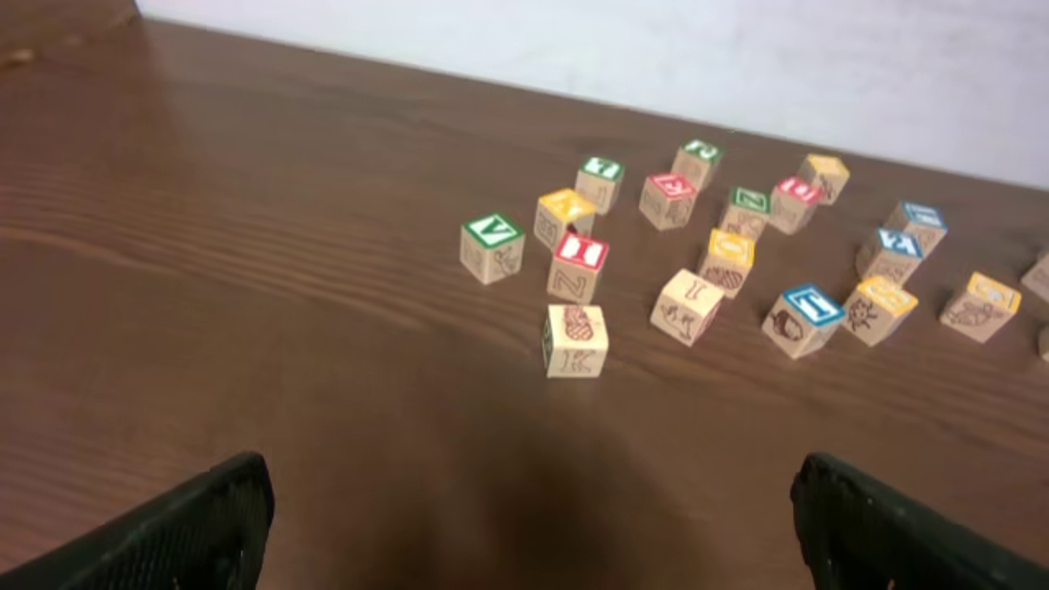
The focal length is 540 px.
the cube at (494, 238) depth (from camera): 334 mm
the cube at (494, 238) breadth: 39 mm
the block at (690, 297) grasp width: 33 mm
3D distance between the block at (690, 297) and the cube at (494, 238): 125 mm
